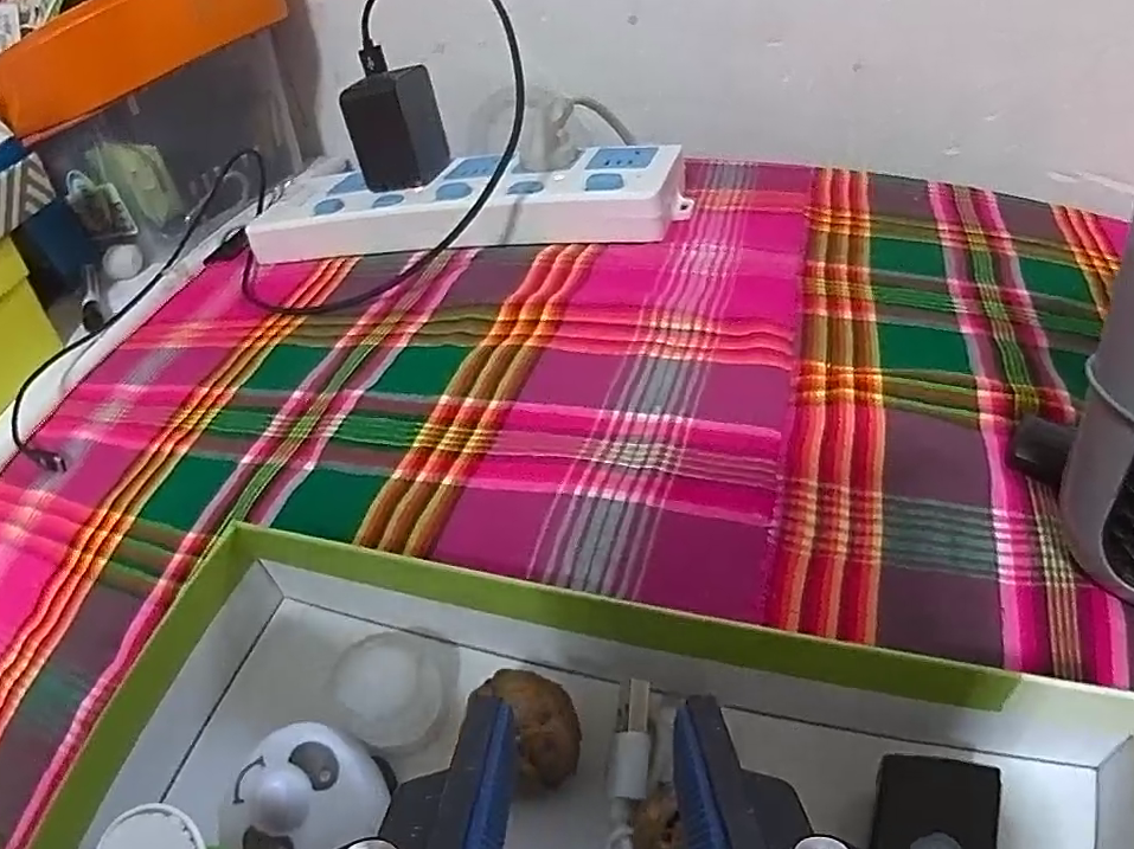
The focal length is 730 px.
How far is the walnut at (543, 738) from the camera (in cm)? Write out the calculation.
Real size ≈ 2.8 cm
Edge pixels: (513, 668), (564, 786)
Size in the image = √((564 - 513)² + (786 - 668)²) = 129 px
Depth = focal length × real size / size in the image = 730 × 2.8 / 129 = 15.8 cm
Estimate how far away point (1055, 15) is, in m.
0.27
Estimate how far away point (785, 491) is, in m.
0.21
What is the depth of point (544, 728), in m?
0.15
